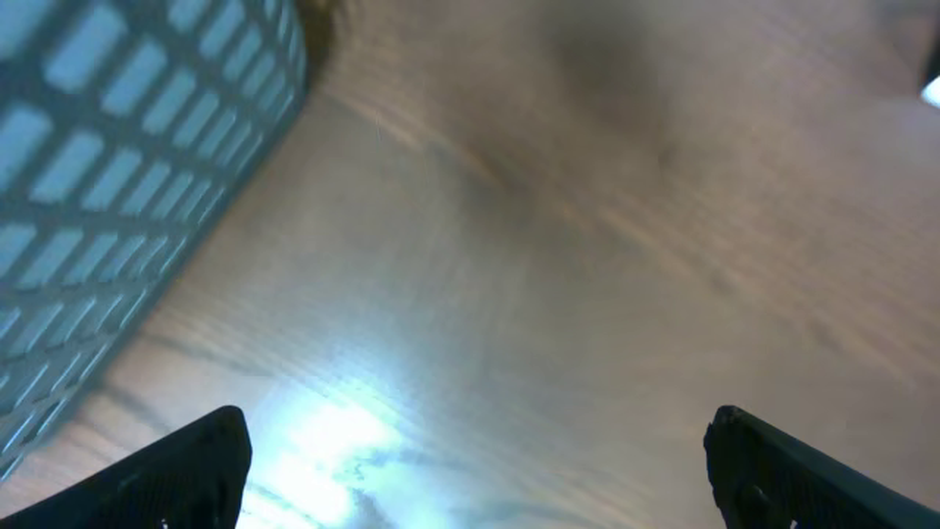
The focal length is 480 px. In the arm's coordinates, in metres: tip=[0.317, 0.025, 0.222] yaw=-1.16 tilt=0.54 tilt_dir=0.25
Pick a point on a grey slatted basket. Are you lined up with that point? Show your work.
Grey slatted basket: at (152, 85)
Where the gripper would land: (440, 340)
Offset right in the image ≈ -0.106 m
Offset up in the image ≈ 0.101 m
Image right, in the arm's axes = (cos(yaw), sin(yaw)) = (cos(-1.16), sin(-1.16)) = (0.399, -0.917)
Image up, in the arm's axes = (-sin(yaw), cos(yaw)) = (0.917, 0.399)
Move = offset right · image right + offset up · image up = -0.106 · (0.399, -0.917) + 0.101 · (0.917, 0.399) = (0.050, 0.138) m
Goal = tip + move = (0.317, 0.025) + (0.050, 0.138) = (0.367, 0.163) m
Length of the move = √(0.050² + 0.138²) = 0.147 m
Lined up (within 0.02 m)? 0.147 ≥ 0.02, so no
